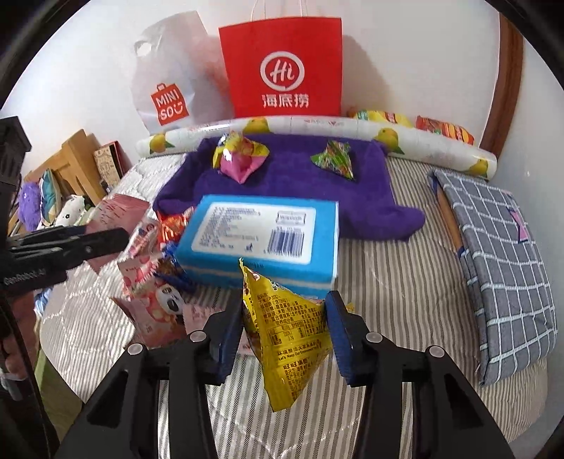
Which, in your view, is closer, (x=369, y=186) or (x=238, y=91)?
(x=369, y=186)

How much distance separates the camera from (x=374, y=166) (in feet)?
1.035

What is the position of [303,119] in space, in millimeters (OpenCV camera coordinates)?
(31, -223, 357)

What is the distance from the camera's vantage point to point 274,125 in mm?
366

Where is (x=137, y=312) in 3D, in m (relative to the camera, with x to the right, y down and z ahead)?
(-0.131, 0.063, 0.150)

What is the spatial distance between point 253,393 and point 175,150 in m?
0.497

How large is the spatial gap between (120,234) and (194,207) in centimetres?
14.1

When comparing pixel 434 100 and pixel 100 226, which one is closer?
pixel 100 226

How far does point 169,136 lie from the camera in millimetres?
400

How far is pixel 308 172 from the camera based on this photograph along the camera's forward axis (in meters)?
0.347

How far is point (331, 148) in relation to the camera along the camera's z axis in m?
0.297

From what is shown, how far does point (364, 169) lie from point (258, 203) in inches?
8.09

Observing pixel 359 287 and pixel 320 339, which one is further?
pixel 359 287

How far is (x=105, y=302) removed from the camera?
8.61 inches

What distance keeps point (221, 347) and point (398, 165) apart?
42.9 cm

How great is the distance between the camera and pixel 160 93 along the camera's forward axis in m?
0.338

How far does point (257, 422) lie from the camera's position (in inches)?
5.67
